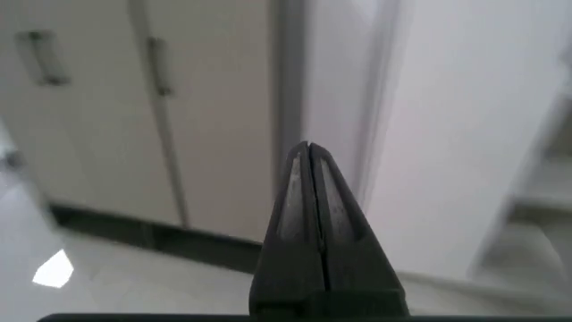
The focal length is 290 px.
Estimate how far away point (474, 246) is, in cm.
61.7
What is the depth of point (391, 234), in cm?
66.0
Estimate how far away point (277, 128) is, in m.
0.590
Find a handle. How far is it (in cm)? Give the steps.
Pixel: (155, 43)
Endpoints: (155, 38), (163, 96)
Apparent span = sqrt((163 - 155)^2 + (96 - 38)^2) = 59 px
Real span: about 11.2 cm
Distance from the camera = focal length * real span / apparent span = 290 * 11.2 / 59 = 55.1 cm
